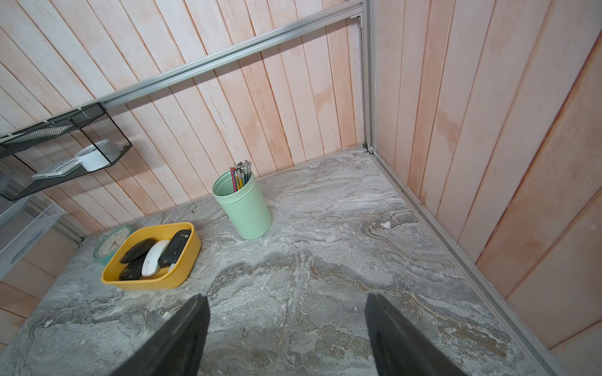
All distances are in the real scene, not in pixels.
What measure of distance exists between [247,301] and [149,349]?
45.4cm

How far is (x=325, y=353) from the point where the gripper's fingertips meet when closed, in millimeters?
353

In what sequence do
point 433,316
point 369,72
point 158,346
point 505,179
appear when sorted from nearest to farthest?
point 158,346 → point 505,179 → point 433,316 → point 369,72

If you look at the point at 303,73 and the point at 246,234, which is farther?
the point at 303,73

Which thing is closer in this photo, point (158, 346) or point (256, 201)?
point (158, 346)

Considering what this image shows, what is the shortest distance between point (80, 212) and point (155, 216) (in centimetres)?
30.6

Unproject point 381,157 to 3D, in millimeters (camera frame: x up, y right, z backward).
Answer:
(95, 332, -753)

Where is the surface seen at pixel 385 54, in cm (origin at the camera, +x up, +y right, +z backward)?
(31.9, 25.3, -54.7)

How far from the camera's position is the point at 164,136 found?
27.67 inches

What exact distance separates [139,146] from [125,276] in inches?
15.18

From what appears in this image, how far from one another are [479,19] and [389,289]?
1.408 ft

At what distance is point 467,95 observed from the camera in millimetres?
354

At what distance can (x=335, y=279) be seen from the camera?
447mm

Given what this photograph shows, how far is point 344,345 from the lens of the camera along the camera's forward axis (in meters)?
0.363

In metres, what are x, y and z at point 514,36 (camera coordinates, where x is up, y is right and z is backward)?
(0.176, 0.288, -0.267)

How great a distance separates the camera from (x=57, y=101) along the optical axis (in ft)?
2.024

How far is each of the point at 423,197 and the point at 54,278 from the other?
123.2cm

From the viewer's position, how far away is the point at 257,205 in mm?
544

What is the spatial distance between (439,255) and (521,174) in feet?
0.628

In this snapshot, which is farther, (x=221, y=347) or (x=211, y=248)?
(x=211, y=248)

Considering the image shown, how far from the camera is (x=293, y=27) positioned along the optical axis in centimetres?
55.6

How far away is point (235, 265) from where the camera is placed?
0.547 meters

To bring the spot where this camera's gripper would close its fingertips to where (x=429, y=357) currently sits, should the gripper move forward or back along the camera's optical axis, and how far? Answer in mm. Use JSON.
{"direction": "back", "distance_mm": 37}

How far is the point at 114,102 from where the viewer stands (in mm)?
609

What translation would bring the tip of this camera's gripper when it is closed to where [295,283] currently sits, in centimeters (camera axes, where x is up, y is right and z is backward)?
(-15.2, 1.4, -37.2)

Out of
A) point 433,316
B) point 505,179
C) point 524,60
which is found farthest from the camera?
point 433,316

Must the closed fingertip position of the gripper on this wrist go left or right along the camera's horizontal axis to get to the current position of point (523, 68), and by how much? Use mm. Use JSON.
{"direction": "right", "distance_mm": 297}
